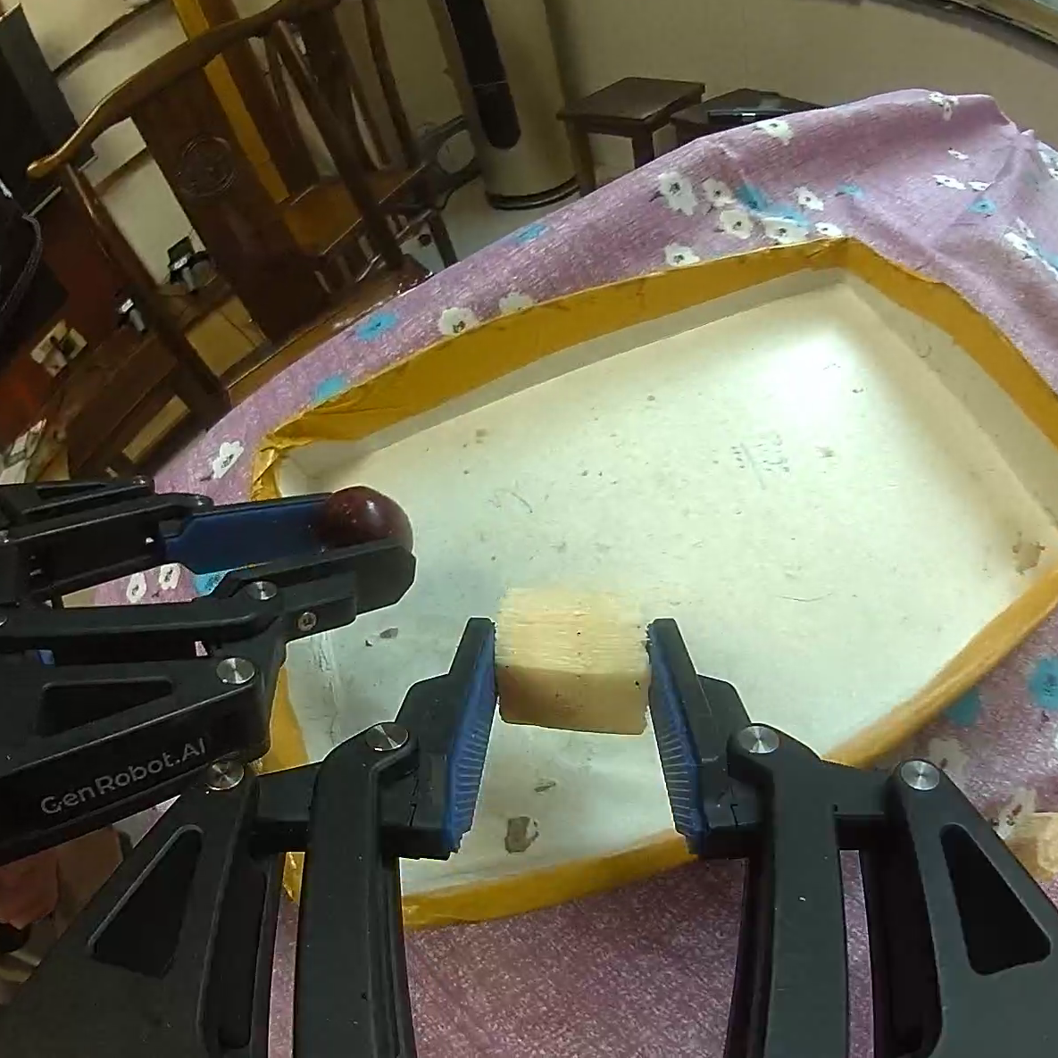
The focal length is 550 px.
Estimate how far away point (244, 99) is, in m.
1.159
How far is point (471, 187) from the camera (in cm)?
196.9
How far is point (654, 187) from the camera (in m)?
0.264
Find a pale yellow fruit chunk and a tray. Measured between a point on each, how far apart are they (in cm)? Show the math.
Pale yellow fruit chunk: pixel (572, 657), depth ≈ 11.3 cm
Tray: pixel (1008, 362), depth ≈ 15.9 cm
Gap in the image plane ≈ 19.3 cm
Depth gap = 15.9 - 11.3 = 4.6 cm
Straight-line distance = √(gap in the image plane² + depth gap²) = √(19.3² + 4.6²) = 19.8 cm
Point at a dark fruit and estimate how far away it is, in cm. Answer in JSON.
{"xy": [358, 514], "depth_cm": 14.3}
